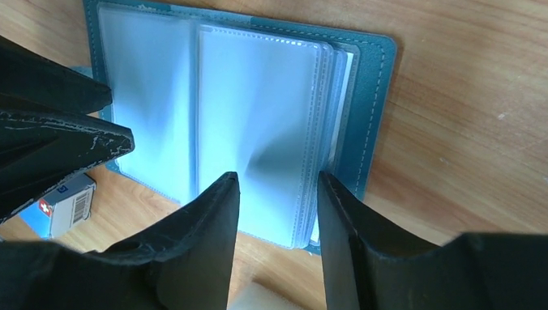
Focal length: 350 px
Operator: Camera distance of the point at x=249, y=214?
Robot: 6.7 in, roughly.
Operator: What is the depth value of the point at x=541, y=223?
Robot: Looks like 4.8 in.
Operator: What's the distance from my viewpoint to the point at x=213, y=174?
Robot: About 6.8 in from the camera.
